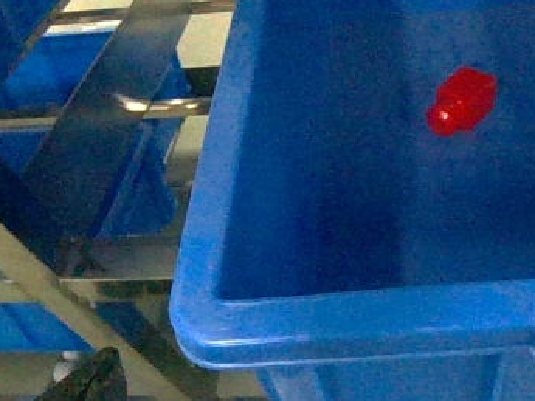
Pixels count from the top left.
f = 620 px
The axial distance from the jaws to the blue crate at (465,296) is 84 mm.
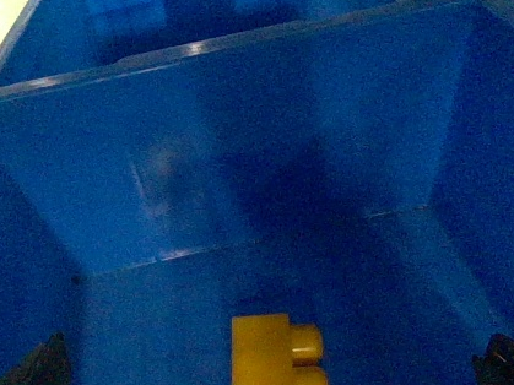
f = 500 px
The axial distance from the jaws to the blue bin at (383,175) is 286 mm.
